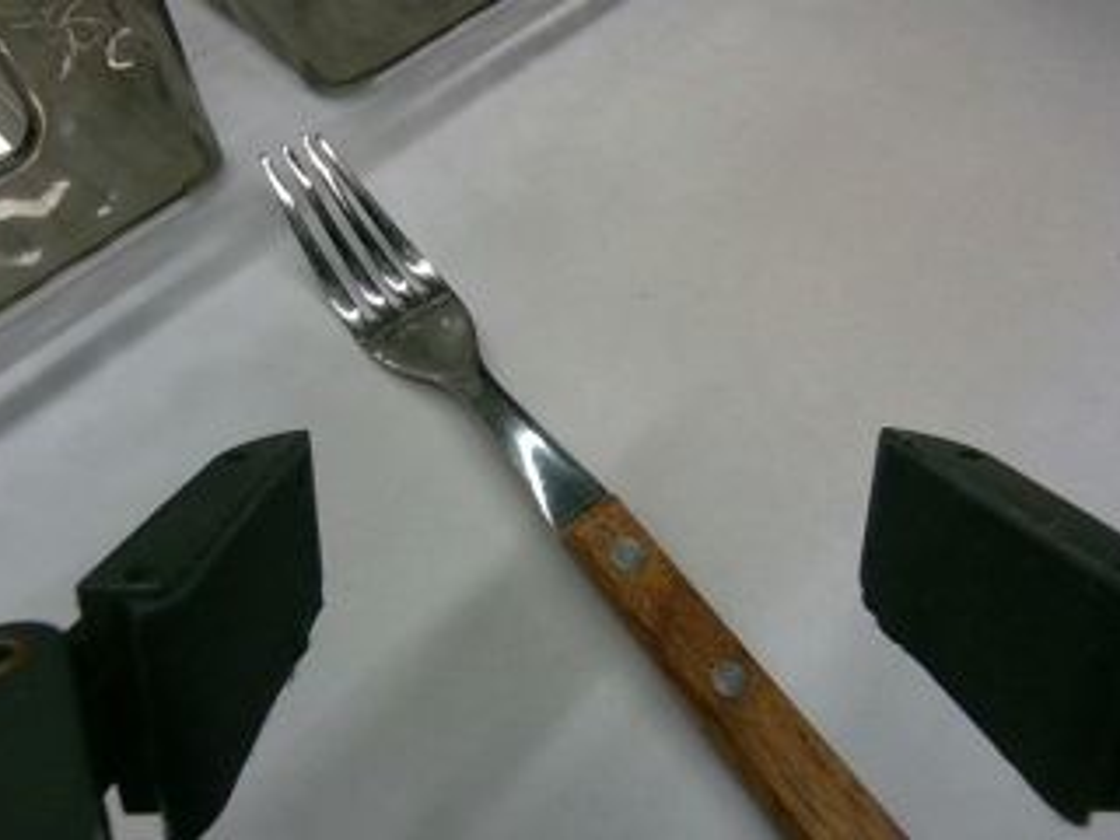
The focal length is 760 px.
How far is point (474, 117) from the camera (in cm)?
19.9
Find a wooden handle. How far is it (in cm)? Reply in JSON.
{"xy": [803, 782], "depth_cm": 12.1}
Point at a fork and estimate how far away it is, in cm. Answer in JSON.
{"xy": [400, 309], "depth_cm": 16.7}
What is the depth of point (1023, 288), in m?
0.184
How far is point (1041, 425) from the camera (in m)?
0.166
